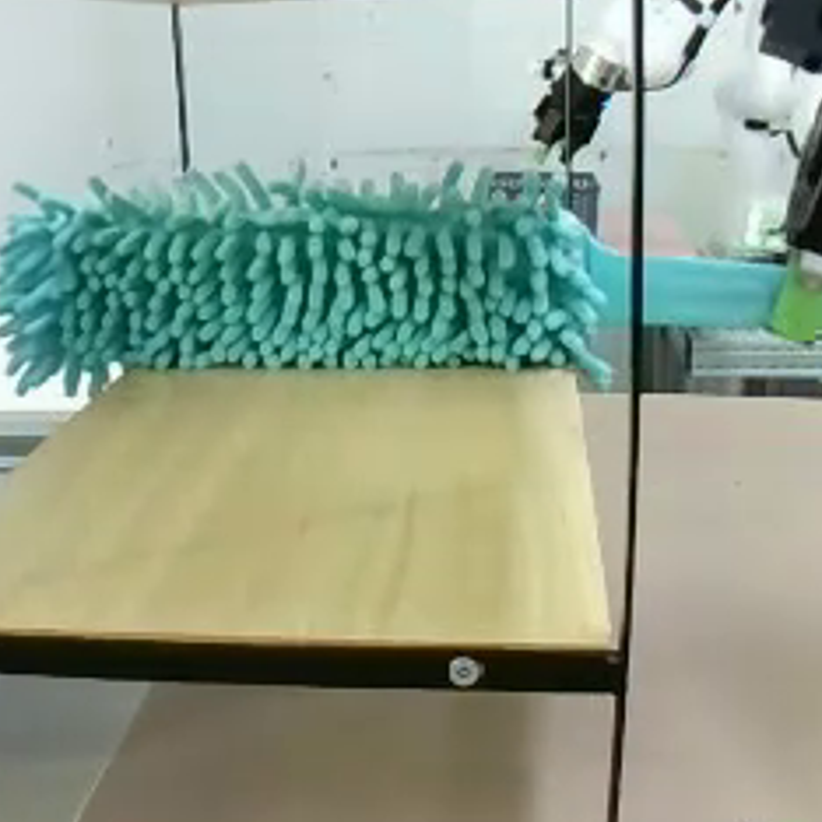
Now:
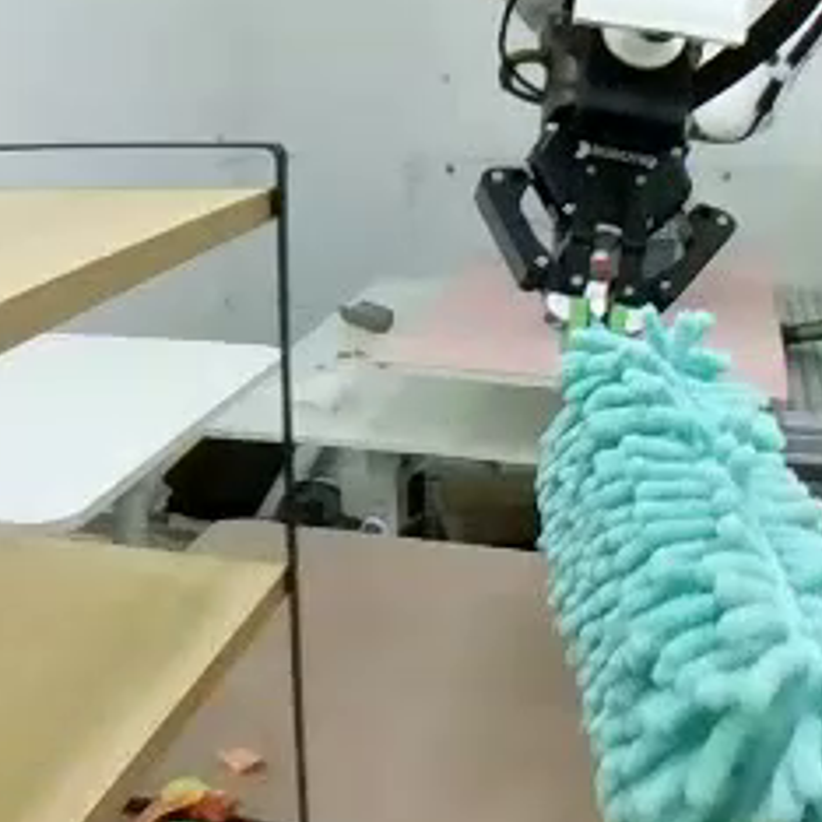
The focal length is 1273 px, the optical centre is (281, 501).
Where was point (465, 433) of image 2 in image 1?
hidden
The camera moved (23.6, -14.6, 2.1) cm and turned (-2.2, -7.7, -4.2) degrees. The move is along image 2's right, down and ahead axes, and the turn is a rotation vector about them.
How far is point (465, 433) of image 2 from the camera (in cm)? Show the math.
Same point in image 1: hidden, so can't triangulate
Estimated depth ~ 196.4 cm
